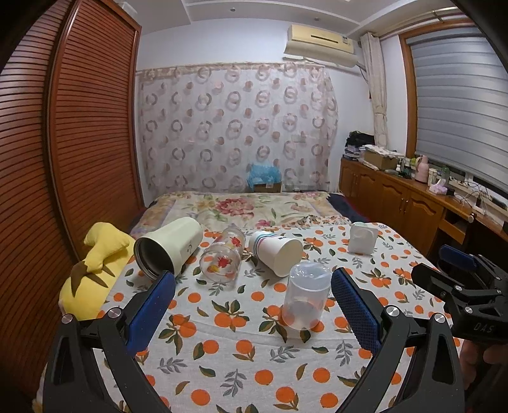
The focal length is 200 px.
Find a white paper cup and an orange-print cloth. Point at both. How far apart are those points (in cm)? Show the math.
White paper cup: pixel (281, 253), depth: about 30.7 cm
Orange-print cloth: pixel (221, 350), depth: about 20.1 cm
Difference in the image plane: about 13.8 cm
Depth difference = 30.7 - 20.1 = 10.6 cm
Total distance = sqrt(difference in the image plane^2 + depth difference^2) = sqrt(13.8^2 + 10.6^2) = 17.4 cm
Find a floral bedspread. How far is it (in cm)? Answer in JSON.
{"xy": [216, 211], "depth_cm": 126.1}
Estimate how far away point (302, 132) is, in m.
2.051
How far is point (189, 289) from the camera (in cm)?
29.9
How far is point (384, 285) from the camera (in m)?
0.287
